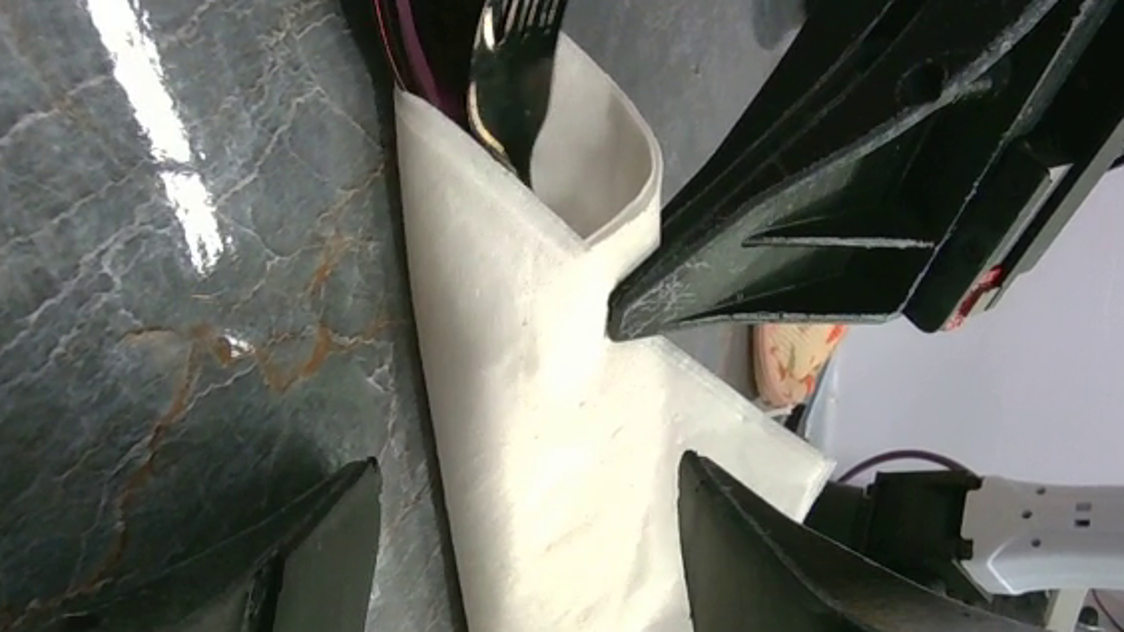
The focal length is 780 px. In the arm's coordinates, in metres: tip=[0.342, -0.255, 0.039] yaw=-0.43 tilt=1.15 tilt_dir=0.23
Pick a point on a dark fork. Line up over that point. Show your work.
Dark fork: pixel (517, 36)
Spot straight below the gripper: (390, 447)
Gap right in the picture ≈ 0.018 m
Gap up in the picture ≈ 0.081 m
Picture right, in the arm's axes = (cos(yaw), sin(yaw)) = (cos(-0.43), sin(-0.43)) = (0.909, -0.417)
Picture up, in the arm's axes = (-sin(yaw), cos(yaw)) = (0.417, 0.909)
Move = gap right * picture right + gap up * picture up = 0.018 * (0.909, -0.417) + 0.081 * (0.417, 0.909) = (0.050, 0.066) m
Goal = tip + move = (0.342, -0.255) + (0.050, 0.066) = (0.392, -0.189) m
Distance to move = sqrt(0.050^2 + 0.066^2) = 0.083 m
Lined up already (within 0.02 m)? 0.083 >= 0.02, so no
